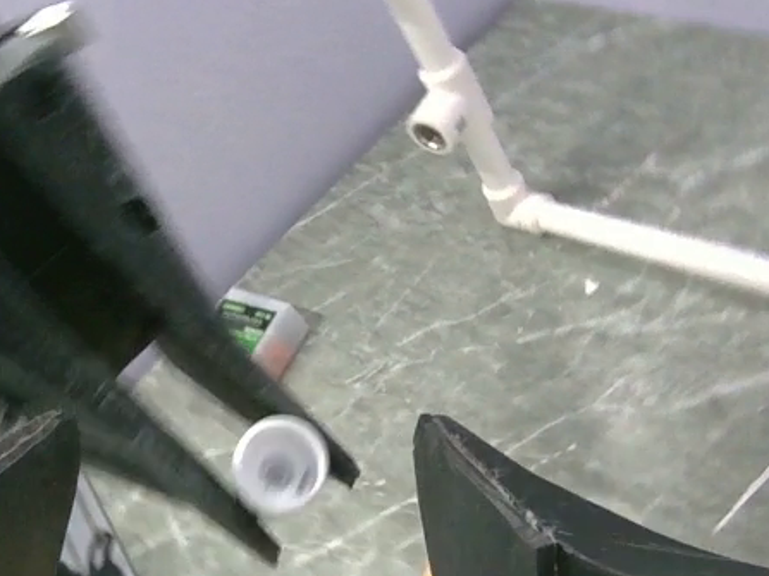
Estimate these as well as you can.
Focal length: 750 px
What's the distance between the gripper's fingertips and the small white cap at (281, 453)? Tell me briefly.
The distance separating the small white cap at (281, 453) from the fingertips is 1.3 cm.
